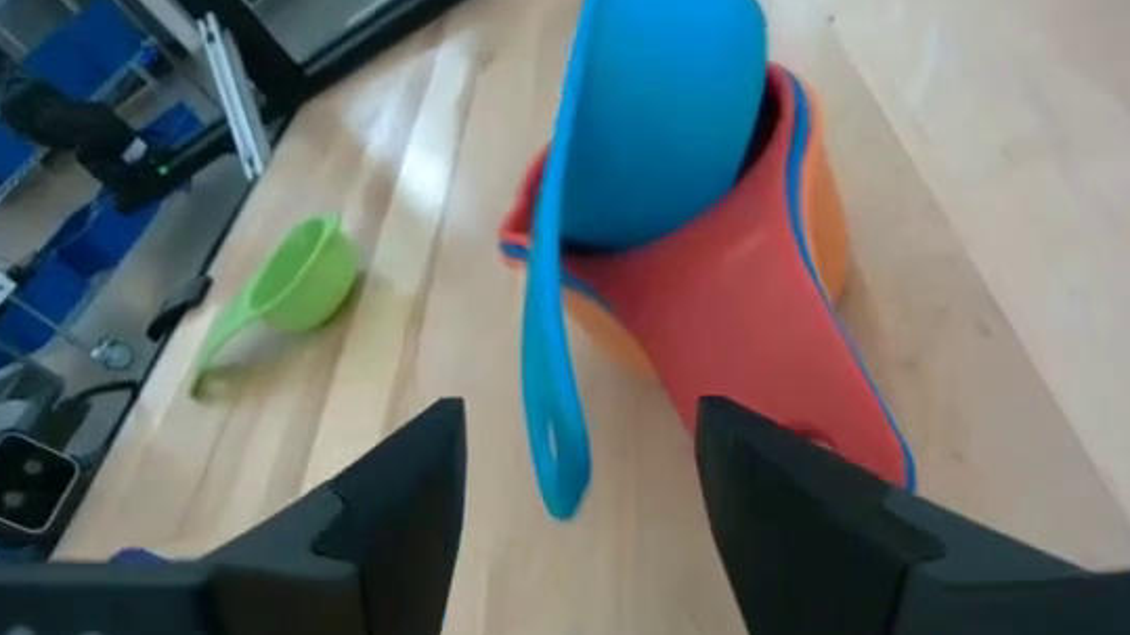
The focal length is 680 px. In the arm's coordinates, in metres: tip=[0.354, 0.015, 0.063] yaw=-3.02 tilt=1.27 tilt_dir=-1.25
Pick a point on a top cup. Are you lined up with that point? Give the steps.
Top cup: at (646, 103)
Spot straight below the gripper: (735, 597)
Offset right in the image ≈ 0.028 m (as if seen from straight overhead; perspective puts the point's pixel left of the landing spot)
Offset up in the image ≈ 0.058 m
Image right, in the arm's axes = (cos(yaw), sin(yaw)) = (cos(-3.02), sin(-3.02)) = (-0.993, -0.121)
Image up, in the arm's axes = (-sin(yaw), cos(yaw)) = (0.121, -0.993)
Move = offset right × image right + offset up × image up = 0.028 × (-0.993, -0.121) + 0.058 × (0.121, -0.993) = (-0.021, -0.061) m
Target = tip + move = (0.354, 0.015) + (-0.021, -0.061) = (0.333, -0.046) m
Distance to move = √((-0.021)² + (-0.061)²) = 0.065 m
Lined up (within 0.02 m)? 0.065 ≥ 0.02, so no
